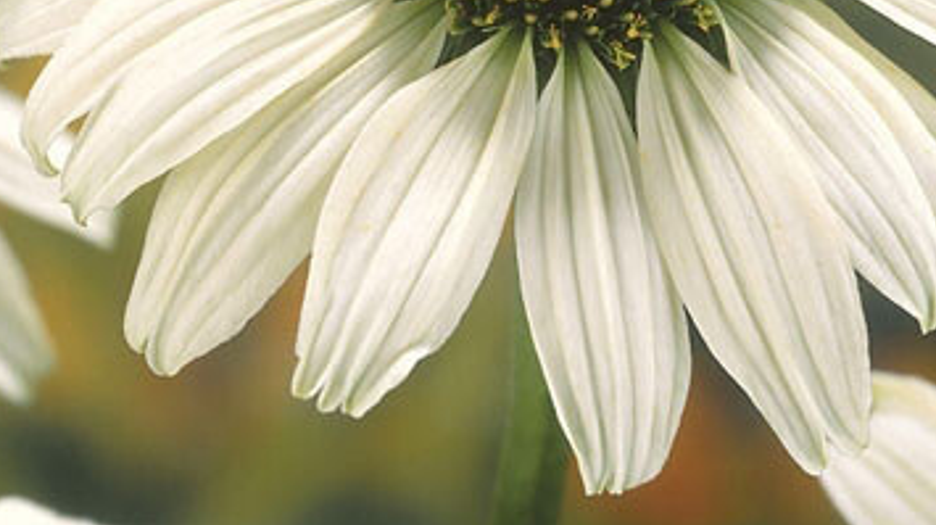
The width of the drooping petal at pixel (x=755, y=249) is 13 millimeters.
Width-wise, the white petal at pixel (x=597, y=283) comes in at 11 millimeters.
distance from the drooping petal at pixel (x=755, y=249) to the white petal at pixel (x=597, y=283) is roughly 12 millimeters
